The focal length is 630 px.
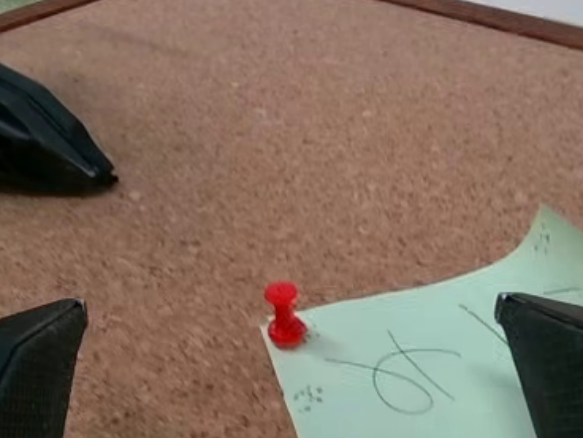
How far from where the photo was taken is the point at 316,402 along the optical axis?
0.121m

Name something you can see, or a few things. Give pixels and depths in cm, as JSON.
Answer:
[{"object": "green note", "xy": [452, 380], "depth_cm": 12.5}]

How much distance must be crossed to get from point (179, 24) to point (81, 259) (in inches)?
6.50

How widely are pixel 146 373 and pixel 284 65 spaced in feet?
0.509

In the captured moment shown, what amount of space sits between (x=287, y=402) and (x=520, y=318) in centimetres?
4.8

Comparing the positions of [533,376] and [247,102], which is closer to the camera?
[533,376]

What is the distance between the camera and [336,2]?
30.8cm

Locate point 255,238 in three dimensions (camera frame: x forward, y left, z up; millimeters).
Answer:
(162, 9, -5)

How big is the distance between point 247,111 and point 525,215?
97mm

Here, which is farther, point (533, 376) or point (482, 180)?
point (482, 180)

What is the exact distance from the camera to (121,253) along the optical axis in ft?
0.516

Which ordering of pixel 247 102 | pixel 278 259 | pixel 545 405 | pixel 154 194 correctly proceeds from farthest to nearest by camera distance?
pixel 247 102, pixel 154 194, pixel 278 259, pixel 545 405

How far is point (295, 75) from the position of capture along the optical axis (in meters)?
0.241

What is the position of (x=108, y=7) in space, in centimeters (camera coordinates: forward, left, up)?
(31.0, 9.1, 10.5)

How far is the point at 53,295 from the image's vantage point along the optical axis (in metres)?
0.144

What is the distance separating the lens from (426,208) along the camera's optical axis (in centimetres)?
17.3

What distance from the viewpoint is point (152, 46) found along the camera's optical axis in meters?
0.266

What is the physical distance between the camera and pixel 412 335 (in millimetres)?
135
